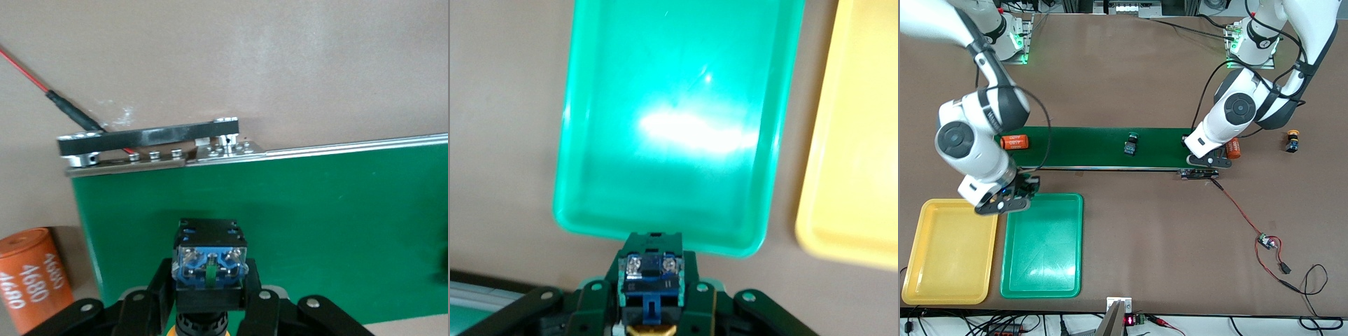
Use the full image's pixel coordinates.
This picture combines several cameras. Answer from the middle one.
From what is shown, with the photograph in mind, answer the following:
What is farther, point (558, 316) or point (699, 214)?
point (699, 214)

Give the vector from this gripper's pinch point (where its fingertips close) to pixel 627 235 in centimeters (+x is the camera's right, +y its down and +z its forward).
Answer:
(-4.7, 1.9, 15.8)

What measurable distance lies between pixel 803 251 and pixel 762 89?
0.21 metres

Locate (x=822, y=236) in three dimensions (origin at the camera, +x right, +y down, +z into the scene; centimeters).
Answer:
(17.7, 8.1, 32.4)

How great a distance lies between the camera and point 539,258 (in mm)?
352

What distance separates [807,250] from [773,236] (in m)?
0.04

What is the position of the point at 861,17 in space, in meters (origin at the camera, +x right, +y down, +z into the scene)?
(0.216, -0.176, 0.311)

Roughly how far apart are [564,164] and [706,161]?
0.17 m

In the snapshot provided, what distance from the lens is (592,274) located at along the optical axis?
1.151ft

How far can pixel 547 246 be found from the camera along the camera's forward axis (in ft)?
1.15

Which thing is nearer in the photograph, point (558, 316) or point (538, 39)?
point (558, 316)

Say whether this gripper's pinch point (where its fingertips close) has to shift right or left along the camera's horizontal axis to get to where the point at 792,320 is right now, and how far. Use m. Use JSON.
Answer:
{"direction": "right", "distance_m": 0.052}

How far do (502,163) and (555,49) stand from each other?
16.0 centimetres

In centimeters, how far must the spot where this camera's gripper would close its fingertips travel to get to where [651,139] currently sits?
19.5

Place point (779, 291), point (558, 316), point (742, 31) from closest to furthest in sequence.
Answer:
point (558, 316) → point (742, 31) → point (779, 291)

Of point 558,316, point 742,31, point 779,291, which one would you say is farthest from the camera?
point 779,291

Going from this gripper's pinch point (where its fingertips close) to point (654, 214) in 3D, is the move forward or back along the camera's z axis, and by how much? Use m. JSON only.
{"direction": "forward", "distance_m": 0.175}

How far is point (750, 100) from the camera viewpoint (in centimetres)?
32.5

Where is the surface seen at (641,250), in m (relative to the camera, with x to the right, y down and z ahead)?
(-0.016, 0.039, 0.129)

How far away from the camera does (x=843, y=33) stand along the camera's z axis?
28.7 centimetres

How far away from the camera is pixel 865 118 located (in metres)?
0.32

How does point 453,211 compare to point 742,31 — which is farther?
point 453,211

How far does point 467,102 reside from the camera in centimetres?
34.2

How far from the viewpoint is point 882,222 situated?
32.7 centimetres

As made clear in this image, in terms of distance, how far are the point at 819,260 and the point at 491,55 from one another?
19.08 inches

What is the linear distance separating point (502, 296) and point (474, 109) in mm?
233

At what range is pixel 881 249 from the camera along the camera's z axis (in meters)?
0.32
